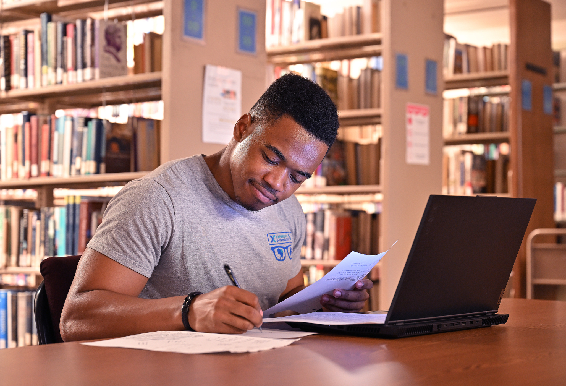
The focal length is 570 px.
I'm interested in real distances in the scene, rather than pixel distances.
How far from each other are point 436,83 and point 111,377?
308 cm

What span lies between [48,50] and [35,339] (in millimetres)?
1452

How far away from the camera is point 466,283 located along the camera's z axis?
1.05m

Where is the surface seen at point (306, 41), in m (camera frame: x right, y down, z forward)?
(0.14, -0.90, 3.38)

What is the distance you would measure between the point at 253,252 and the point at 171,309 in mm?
428

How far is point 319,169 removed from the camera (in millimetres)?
3318

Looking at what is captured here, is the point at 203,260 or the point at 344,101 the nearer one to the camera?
the point at 203,260

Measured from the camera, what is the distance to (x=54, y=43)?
9.46ft

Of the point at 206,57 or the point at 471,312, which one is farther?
the point at 206,57

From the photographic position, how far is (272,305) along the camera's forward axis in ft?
4.93

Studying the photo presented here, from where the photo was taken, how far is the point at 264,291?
1443 mm

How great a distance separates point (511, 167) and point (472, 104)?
622 millimetres

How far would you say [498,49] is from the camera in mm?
4426

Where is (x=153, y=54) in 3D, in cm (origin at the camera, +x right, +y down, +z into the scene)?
(-63, -67, 274)

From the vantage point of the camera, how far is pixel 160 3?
2.78 metres

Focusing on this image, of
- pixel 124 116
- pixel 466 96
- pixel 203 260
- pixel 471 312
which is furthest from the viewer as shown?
pixel 466 96

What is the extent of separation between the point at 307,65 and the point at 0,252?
202 centimetres

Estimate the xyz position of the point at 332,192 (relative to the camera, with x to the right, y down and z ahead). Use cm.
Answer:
(29, 0, 332)

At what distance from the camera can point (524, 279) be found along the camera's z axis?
12.8 ft

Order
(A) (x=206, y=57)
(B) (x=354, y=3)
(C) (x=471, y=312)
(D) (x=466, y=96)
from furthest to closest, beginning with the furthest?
1. (B) (x=354, y=3)
2. (D) (x=466, y=96)
3. (A) (x=206, y=57)
4. (C) (x=471, y=312)

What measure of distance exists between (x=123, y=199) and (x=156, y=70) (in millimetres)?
1671

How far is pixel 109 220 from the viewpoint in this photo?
46.9 inches

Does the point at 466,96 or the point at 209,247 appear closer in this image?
the point at 209,247
